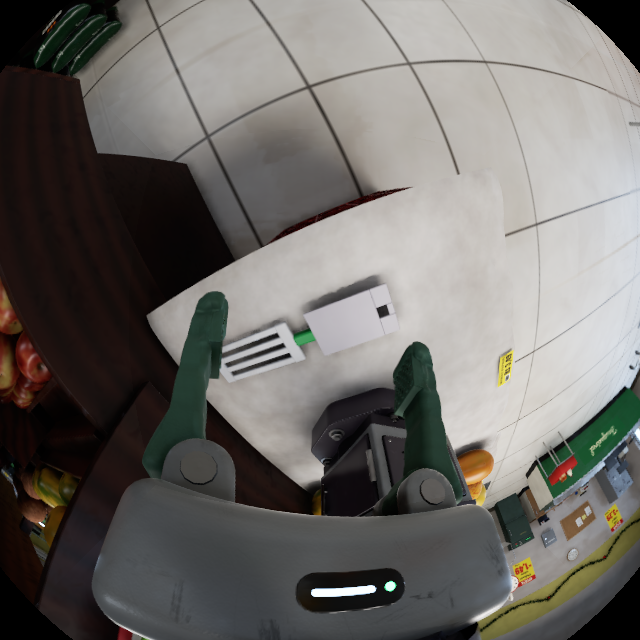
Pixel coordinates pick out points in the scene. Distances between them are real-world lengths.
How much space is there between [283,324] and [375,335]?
122 mm

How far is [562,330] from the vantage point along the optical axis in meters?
1.156

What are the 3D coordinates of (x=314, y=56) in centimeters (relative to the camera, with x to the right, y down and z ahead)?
(-2.2, -105.3, 56.1)

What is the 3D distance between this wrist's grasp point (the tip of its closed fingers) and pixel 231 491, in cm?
9.8

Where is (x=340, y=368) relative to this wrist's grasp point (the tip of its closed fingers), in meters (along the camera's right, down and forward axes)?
(0.033, 0.063, 0.228)

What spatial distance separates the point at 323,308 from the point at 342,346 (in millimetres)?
62

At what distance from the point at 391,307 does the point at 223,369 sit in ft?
0.873

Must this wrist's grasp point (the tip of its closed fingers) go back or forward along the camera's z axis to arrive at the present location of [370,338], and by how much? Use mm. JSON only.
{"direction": "forward", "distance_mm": 184}

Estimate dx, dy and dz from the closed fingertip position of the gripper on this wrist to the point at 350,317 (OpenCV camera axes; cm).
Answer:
(4.0, -1.4, 17.0)

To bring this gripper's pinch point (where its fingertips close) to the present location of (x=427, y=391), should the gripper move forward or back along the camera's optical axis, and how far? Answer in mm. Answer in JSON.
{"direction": "back", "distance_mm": 35}

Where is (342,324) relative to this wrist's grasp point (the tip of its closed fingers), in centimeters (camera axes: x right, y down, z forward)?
(3.0, -0.5, 17.5)

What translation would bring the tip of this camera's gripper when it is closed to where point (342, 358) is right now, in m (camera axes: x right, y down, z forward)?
(0.035, 0.046, 0.219)

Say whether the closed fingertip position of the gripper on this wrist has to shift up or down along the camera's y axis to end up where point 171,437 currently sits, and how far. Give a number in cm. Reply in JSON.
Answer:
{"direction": "down", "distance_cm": 2.1}

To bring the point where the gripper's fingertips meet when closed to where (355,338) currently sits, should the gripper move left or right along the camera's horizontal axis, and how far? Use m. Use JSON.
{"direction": "right", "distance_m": 0.048}

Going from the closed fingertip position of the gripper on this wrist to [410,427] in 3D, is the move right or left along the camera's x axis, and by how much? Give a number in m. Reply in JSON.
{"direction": "right", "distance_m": 0.042}

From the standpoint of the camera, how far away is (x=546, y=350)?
1.234 m

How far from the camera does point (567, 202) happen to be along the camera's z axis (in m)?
0.758

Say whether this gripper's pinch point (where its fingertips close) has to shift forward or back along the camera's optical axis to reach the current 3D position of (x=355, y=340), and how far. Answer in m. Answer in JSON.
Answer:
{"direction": "forward", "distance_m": 0.186}

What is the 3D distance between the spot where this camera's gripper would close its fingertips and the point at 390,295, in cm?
20.1

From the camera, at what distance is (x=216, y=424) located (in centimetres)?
40.3
